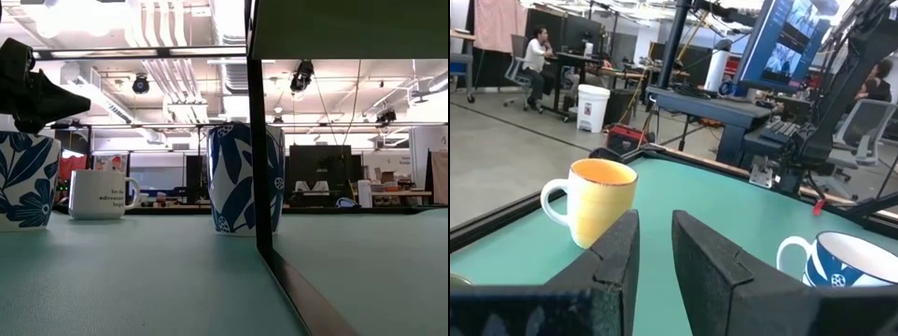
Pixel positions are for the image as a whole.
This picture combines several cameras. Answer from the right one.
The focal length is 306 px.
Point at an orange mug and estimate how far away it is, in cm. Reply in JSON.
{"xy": [593, 200], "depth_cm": 36.8}
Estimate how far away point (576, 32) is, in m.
4.893
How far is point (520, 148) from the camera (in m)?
3.433
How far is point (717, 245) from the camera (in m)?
0.077
